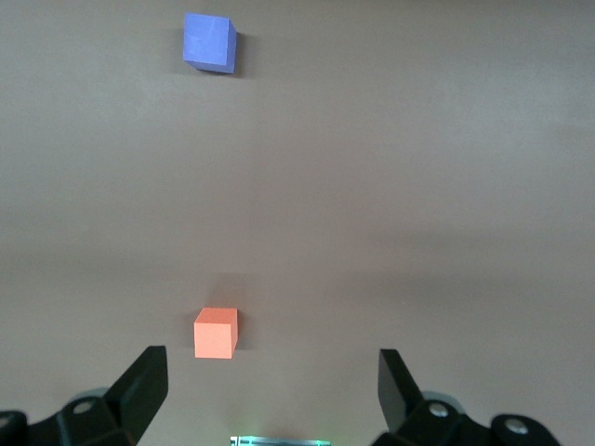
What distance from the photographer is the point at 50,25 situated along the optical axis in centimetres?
53.3

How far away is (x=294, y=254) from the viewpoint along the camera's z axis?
61.5 centimetres

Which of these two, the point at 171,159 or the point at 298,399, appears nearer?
the point at 171,159

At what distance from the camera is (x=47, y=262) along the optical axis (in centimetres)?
61.4

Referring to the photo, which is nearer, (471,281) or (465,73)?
(465,73)

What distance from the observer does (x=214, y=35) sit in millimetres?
482

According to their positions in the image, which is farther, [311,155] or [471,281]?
[471,281]

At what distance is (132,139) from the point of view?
22.47 inches

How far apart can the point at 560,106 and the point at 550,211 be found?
0.556ft

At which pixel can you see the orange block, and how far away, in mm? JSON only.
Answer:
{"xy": [216, 333], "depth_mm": 583}

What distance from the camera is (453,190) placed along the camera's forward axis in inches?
23.31

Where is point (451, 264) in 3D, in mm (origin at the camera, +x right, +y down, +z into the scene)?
(262, 69, 621)

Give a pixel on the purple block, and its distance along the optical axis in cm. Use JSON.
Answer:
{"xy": [209, 42], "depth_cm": 48.4}

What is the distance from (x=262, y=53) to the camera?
1.785ft

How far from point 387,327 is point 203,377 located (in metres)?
0.352

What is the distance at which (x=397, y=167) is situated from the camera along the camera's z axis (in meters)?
0.584

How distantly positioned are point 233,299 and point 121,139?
0.322 meters

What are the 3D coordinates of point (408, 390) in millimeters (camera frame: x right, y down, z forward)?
(35, 54, 116)

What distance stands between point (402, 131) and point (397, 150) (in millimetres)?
31
